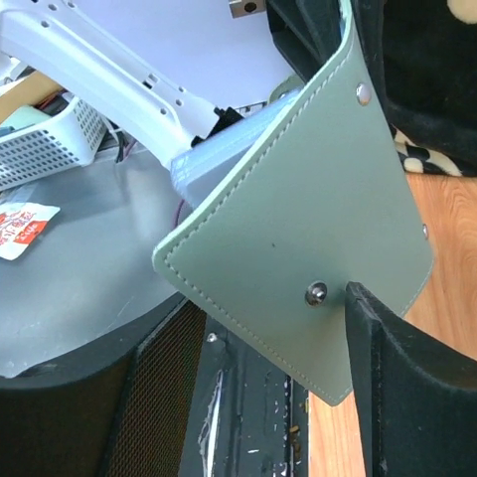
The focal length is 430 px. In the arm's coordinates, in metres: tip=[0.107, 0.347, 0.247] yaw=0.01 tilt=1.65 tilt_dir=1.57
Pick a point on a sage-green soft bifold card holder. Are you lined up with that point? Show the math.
Sage-green soft bifold card holder: pixel (307, 221)
Going straight down, the gripper lands: below the picture
Gap right in the picture ~ 0.018 m
Gap up in the picture ~ 0.001 m
Picture right, in the arm's axes = (cos(yaw), sin(yaw)) = (cos(0.01), sin(0.01)) = (1.000, 0.010)
Picture up, in the arm's axes = (-sin(yaw), cos(yaw)) = (-0.010, 1.000)
Move = gap right * picture right + gap up * picture up = 0.018 * (1.000, 0.010) + 0.001 * (-0.010, 1.000) = (0.018, 0.001) m
Target = tip + move = (0.107, 0.347) + (0.018, 0.001) = (0.125, 0.348) m
Distance to move = sqrt(0.018**2 + 0.001**2) = 0.018 m
Lined up (within 0.02 m)? 0.018 < 0.02, so yes
